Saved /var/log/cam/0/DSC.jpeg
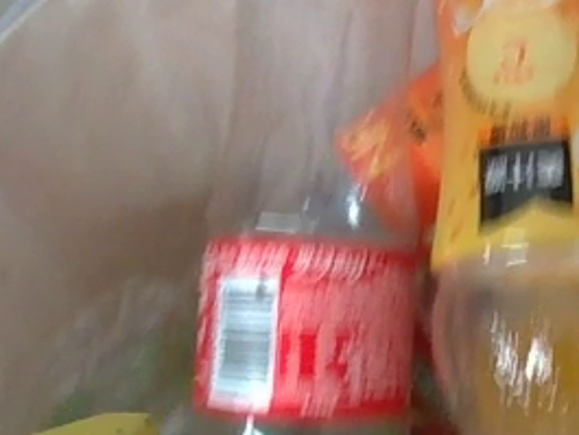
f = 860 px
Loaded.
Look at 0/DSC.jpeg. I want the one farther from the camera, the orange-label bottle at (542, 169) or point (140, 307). Point (140, 307).
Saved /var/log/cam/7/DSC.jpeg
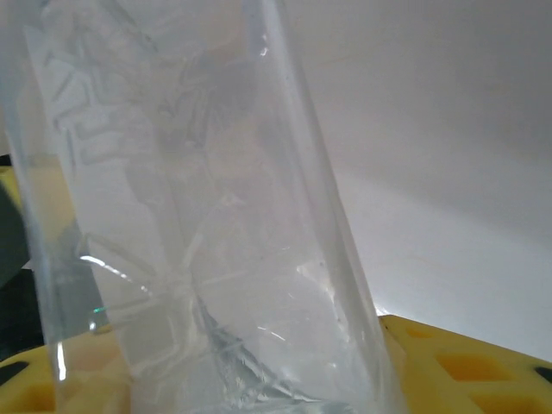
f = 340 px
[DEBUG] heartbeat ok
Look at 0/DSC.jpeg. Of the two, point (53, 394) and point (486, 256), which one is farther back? Point (53, 394).
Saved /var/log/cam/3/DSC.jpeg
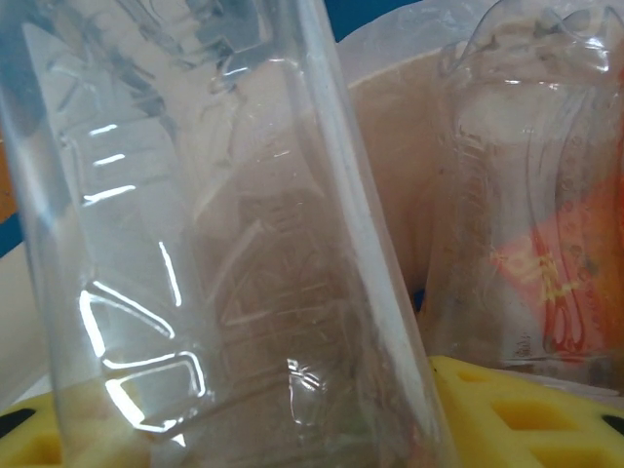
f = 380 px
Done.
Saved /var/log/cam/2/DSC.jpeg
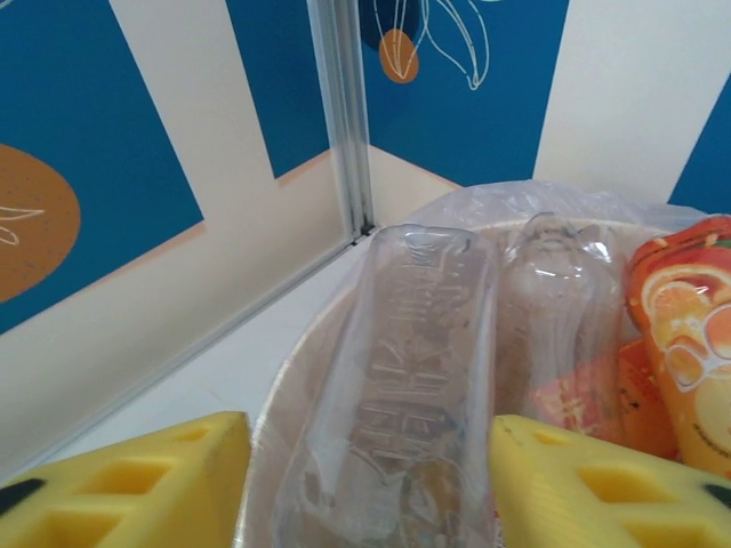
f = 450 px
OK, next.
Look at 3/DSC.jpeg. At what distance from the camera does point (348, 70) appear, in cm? 16.4 cm.
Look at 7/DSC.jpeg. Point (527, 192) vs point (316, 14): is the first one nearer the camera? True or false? True.
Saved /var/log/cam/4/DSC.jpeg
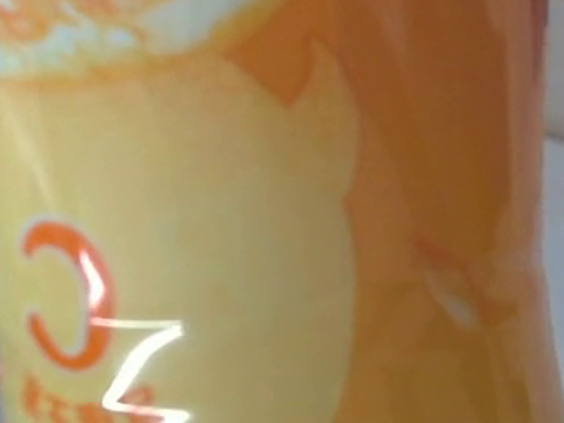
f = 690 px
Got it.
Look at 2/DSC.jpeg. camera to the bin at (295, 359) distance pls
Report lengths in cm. 19.3 cm.
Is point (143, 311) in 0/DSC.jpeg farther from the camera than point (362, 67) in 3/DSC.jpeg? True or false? True.
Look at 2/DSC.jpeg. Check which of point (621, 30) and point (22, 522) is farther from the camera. Point (621, 30).
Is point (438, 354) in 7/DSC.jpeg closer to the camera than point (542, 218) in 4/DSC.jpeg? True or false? True.
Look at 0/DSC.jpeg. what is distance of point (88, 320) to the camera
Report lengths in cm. 32.5 cm.
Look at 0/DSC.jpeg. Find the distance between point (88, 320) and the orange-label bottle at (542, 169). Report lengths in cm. 19.3 cm.
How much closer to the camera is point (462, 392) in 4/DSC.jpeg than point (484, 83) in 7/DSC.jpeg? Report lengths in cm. 13.8 cm.
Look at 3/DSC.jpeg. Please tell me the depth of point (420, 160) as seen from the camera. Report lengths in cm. 20.4 cm.
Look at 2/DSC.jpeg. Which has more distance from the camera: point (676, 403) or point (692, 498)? Point (676, 403).
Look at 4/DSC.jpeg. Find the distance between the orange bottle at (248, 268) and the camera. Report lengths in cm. 5.3 cm.
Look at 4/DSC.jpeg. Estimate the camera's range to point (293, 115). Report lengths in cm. 5.5 cm.
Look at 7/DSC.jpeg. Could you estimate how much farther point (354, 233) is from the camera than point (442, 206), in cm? 3.5 cm.
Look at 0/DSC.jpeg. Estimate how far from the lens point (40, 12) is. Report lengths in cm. 28.7 cm.
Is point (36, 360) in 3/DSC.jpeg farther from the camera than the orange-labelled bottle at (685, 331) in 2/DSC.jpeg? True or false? True.
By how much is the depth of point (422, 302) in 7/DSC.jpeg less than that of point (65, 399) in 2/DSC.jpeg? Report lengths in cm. 31.1 cm.
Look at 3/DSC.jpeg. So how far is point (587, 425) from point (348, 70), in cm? 14.7 cm.
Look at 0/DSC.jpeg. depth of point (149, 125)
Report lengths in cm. 34.3 cm.
